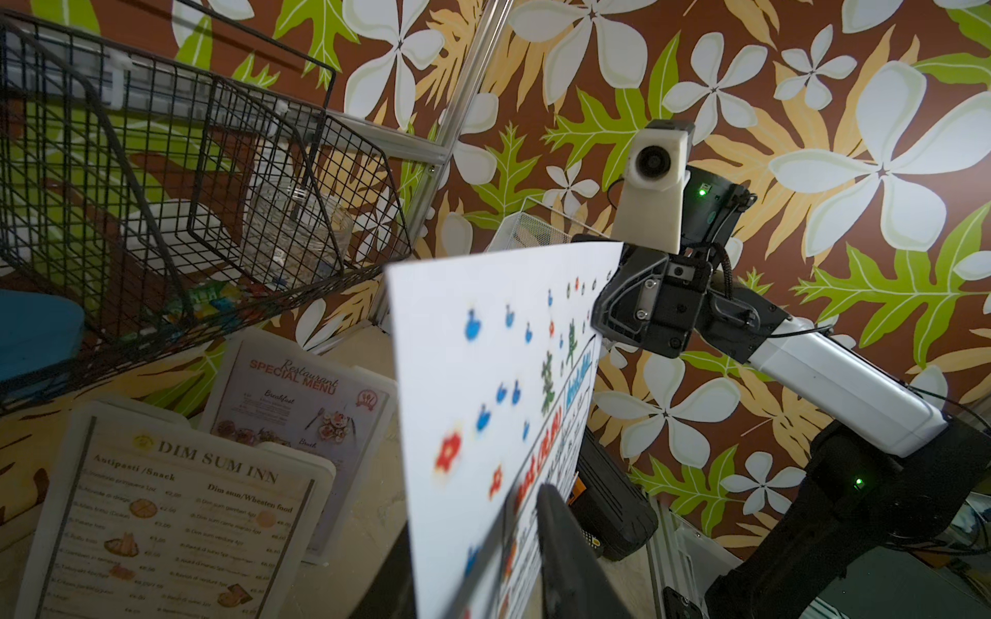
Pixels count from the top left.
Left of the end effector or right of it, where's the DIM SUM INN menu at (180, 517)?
Left.
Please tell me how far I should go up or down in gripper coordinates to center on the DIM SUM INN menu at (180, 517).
Down 15.2 cm.
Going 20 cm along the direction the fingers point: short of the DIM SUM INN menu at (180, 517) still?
Nope.
